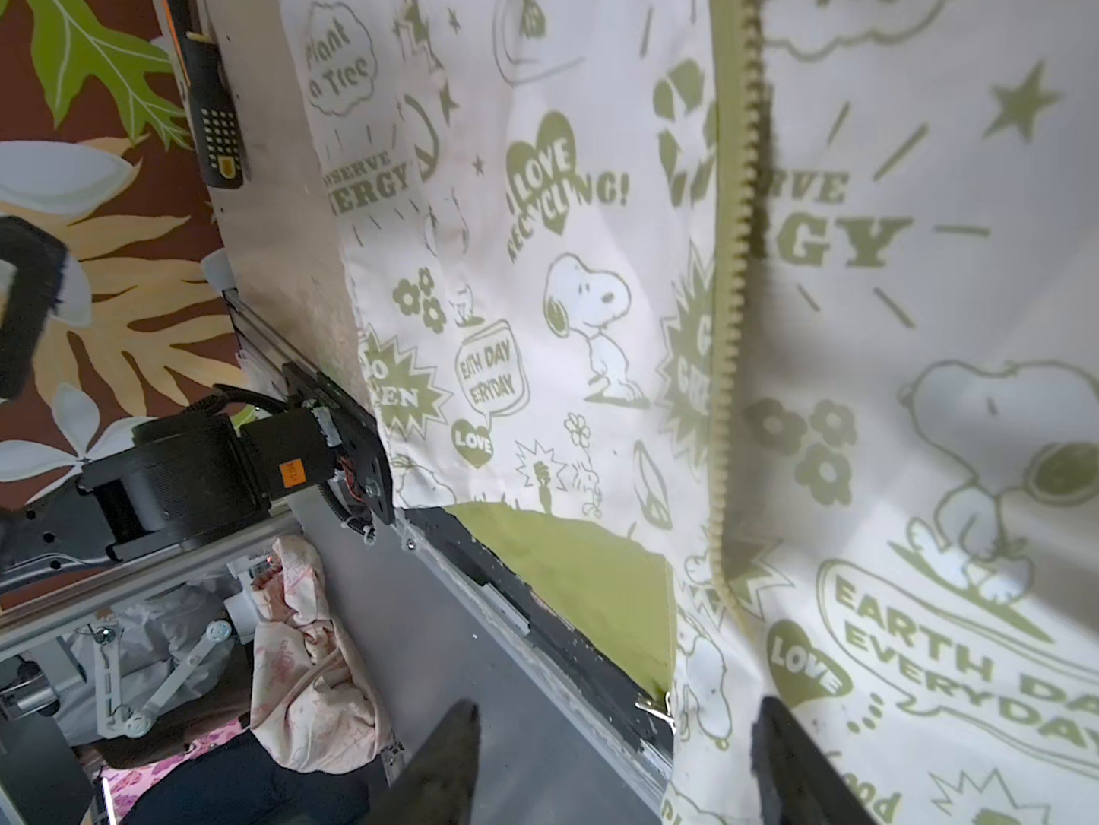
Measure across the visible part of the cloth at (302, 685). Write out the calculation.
Physical size ≈ 27.9 cm
Edges: (258, 579), (339, 772)
Size in the image = √((339 - 258)² + (772 - 579)²) = 209 px
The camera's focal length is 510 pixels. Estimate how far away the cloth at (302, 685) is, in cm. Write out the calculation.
Distance from the camera = focal length × physical size / size in the image = 510 × 27.9 / 209 = 68.1 cm
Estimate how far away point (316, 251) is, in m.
0.364
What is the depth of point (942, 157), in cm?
9.1
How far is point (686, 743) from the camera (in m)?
0.181
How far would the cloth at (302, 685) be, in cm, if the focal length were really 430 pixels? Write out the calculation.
Distance from the camera = focal length × physical size / size in the image = 430 × 27.9 / 209 = 57.4 cm
